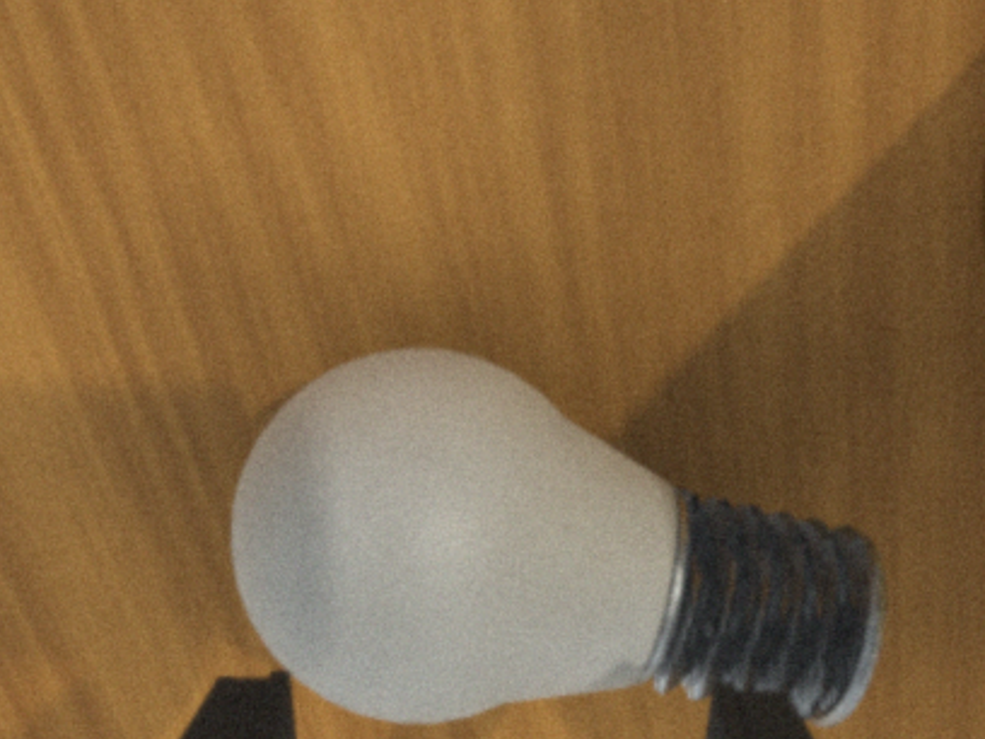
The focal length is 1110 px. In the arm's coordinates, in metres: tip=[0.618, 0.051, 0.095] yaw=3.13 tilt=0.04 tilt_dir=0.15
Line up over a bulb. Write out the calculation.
Bulb: pixel (525, 559)
Where the gripper would land: (503, 660)
Gap right in the picture ≈ 0.002 m
Gap up in the picture ≈ 0.012 m
Picture right, in the arm's axes = (cos(yaw), sin(yaw)) = (cos(3.13), sin(3.13)) = (-1.000, 0.012)
Picture up, in the arm's axes = (-sin(yaw), cos(yaw)) = (-0.012, -1.000)
Move = gap right × picture right + gap up × picture up = 0.002 × (-1.000, 0.012) + 0.012 × (-0.012, -1.000) = (-0.002, -0.012) m
Target = tip + move = (0.618, 0.051) + (-0.002, -0.012) = (0.616, 0.039) m
Distance to move = √((-0.002)² + (-0.012)²) = 0.012 m
Lined up to begin with (within 0.02 m)? 0.012 < 0.02, so yes
